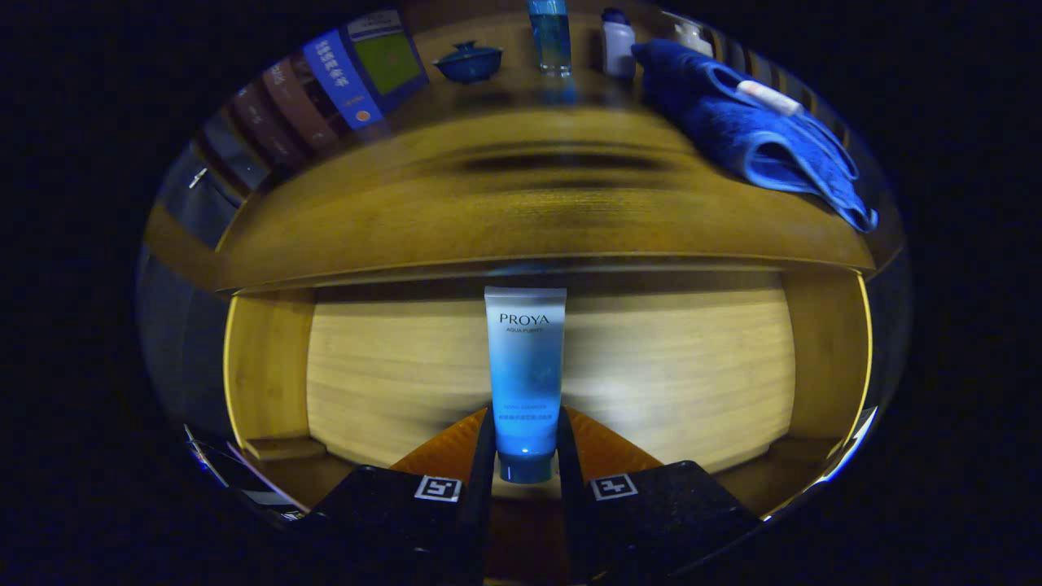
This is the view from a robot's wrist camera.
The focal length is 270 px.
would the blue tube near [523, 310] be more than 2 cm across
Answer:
yep
